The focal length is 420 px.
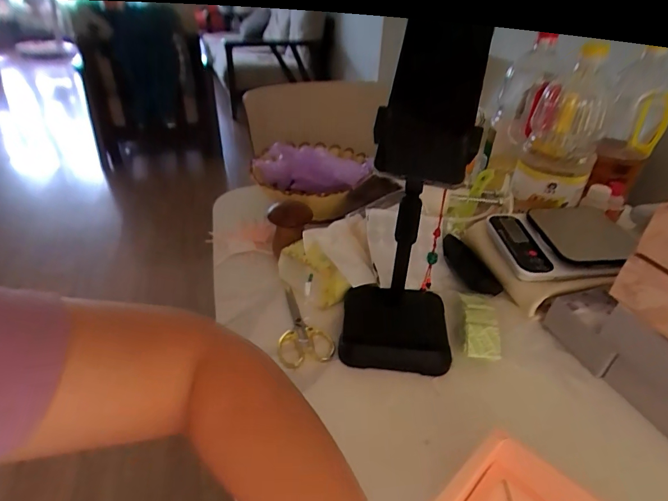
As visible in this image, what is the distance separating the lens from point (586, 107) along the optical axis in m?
0.57

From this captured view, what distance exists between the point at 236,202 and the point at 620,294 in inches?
22.23

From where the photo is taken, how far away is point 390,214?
569 mm

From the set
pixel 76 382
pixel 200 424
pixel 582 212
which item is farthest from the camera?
pixel 582 212

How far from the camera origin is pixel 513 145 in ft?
2.35

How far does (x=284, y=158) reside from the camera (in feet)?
2.35

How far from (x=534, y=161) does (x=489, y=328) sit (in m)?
0.30

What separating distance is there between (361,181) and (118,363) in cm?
44.5

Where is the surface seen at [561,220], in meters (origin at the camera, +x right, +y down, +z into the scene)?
(0.355, -0.047, 0.662)

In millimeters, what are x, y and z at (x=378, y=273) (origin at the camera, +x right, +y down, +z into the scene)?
(56, 29, 529)

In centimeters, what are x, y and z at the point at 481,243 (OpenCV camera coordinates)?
(21.9, -1.1, 63.0)

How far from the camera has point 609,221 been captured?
69.4 centimetres

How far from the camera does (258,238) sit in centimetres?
68.3

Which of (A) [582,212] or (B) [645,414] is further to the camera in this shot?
(A) [582,212]

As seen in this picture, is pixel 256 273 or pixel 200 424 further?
pixel 256 273

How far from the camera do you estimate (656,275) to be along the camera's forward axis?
0.38 meters

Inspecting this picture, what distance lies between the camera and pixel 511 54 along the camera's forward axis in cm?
64.4

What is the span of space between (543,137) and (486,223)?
0.502 ft

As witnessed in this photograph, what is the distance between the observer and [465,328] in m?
0.47

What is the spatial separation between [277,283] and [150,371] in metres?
0.30

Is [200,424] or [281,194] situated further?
[281,194]

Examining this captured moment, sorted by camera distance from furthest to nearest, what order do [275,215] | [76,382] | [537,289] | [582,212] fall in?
[582,212] > [275,215] > [537,289] > [76,382]

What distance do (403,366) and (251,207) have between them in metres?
0.40
